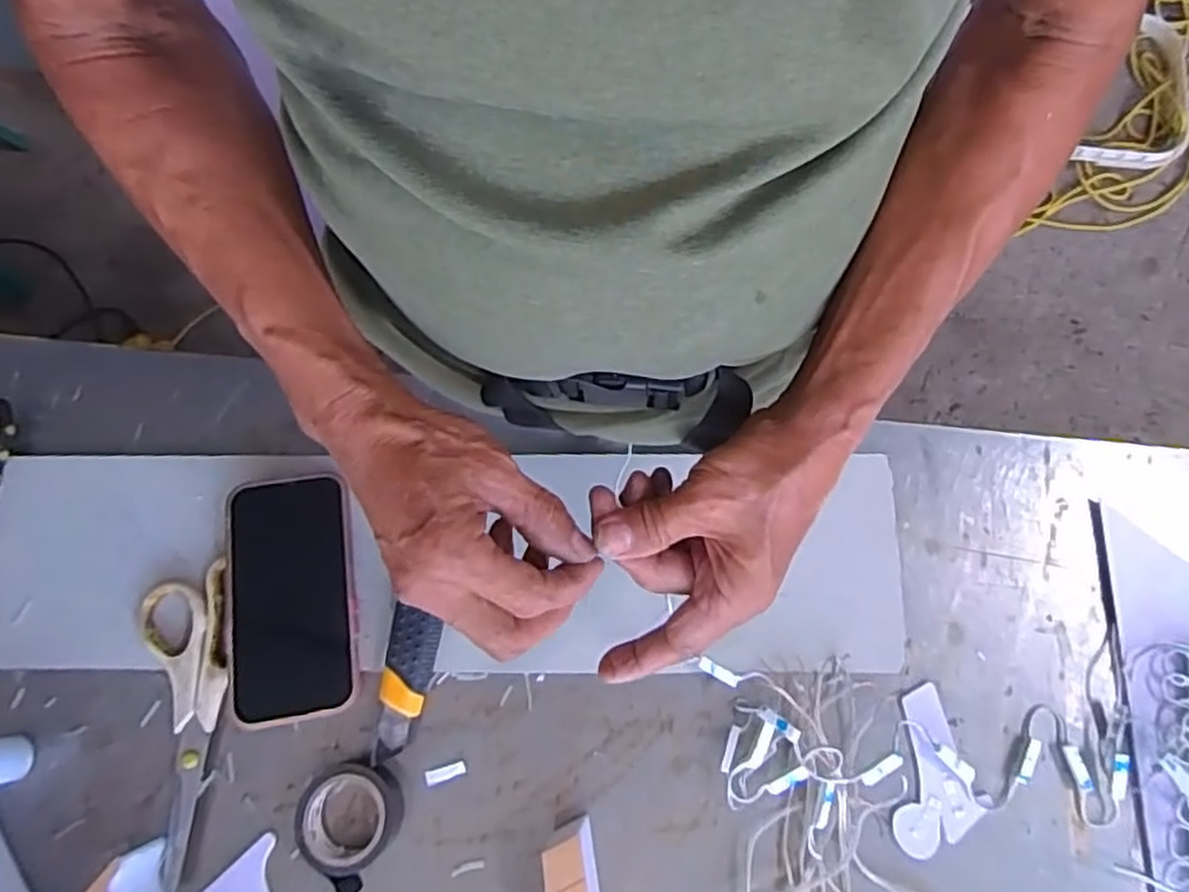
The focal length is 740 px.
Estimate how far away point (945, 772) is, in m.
0.450
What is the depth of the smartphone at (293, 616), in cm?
47.5
